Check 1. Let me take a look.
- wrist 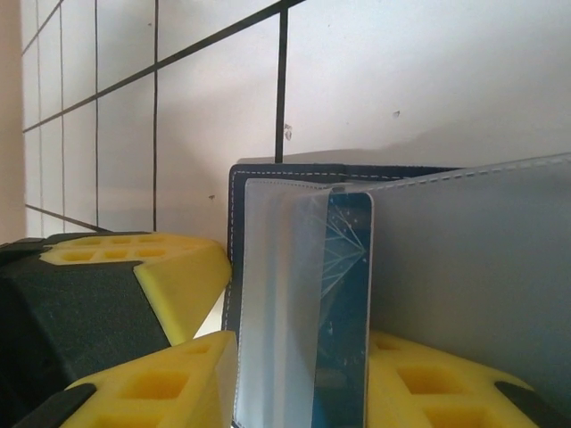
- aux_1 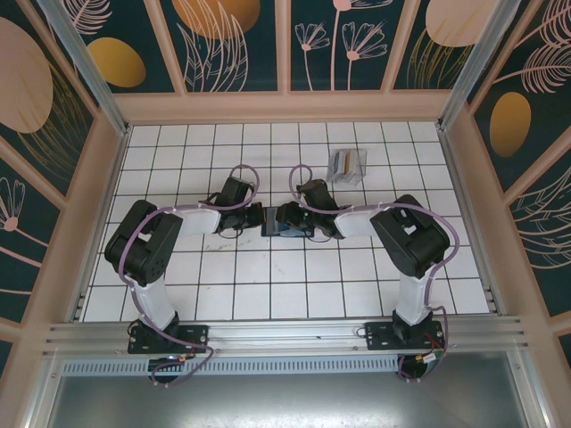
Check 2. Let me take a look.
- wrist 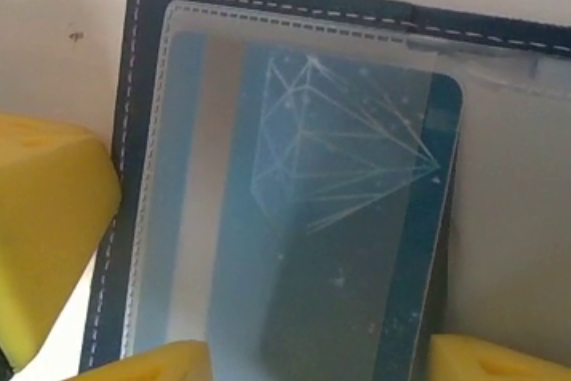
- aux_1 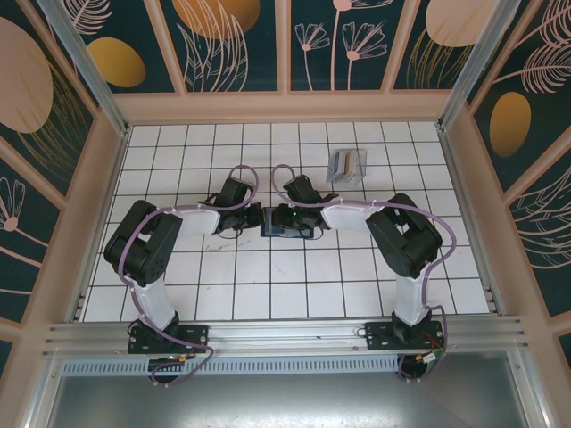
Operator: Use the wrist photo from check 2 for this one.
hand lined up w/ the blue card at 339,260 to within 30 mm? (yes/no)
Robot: yes
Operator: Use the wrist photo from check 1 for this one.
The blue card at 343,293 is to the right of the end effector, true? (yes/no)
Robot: yes
